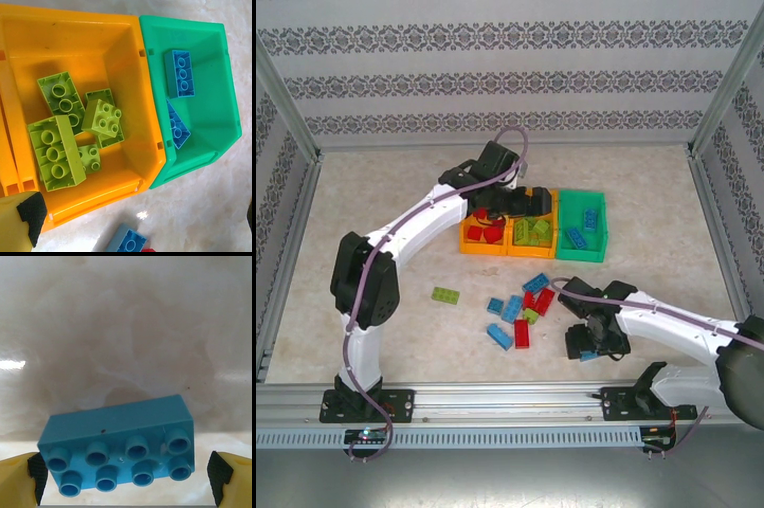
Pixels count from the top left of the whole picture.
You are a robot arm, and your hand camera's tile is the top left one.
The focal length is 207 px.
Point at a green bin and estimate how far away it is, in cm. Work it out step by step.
Pixel: (210, 63)
Edges: (187, 19), (196, 169)
Apparent size = sqrt((196 - 187)**2 + (169 - 19)**2) = 150 px
Real size ~ 18.4 cm
Depth = focal length * real size / apparent size = 207 * 18.4 / 150 = 25.4 cm
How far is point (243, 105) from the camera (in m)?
0.394
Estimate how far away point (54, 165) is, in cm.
18.4
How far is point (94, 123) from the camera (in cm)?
19.9
